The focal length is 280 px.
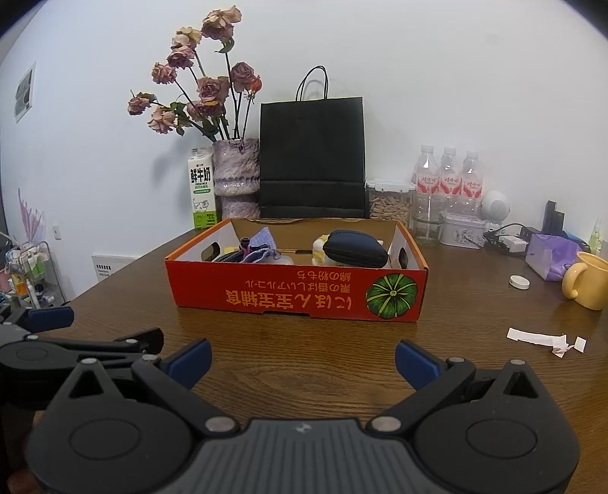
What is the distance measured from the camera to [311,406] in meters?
0.222

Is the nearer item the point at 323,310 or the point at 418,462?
the point at 418,462

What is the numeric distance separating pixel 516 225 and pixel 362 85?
1.902 ft

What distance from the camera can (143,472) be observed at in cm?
3.5

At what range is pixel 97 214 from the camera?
1015mm

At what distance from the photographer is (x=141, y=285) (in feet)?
1.472

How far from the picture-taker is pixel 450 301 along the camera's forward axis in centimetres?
36.9

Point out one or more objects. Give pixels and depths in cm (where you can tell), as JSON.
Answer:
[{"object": "black zip case", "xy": [355, 247], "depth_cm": 30.5}, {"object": "yellow mug", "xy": [587, 281]}, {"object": "red cardboard box", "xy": [296, 293], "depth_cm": 33.2}, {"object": "blue cloth pouch", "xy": [262, 243]}]

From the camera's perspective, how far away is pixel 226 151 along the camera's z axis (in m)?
0.648

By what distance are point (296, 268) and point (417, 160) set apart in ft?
1.797

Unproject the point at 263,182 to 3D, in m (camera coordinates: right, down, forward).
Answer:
(-0.103, -0.230, 0.674)

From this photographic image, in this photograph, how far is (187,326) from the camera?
0.332 m

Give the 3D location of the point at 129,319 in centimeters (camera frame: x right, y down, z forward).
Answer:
(-24.9, 6.4, 34.2)

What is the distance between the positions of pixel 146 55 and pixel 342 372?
45.90 inches

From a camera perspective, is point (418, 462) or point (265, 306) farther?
point (265, 306)

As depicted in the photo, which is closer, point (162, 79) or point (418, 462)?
point (418, 462)

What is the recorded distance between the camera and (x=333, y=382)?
0.247 metres

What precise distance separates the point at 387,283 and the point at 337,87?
23.66 inches
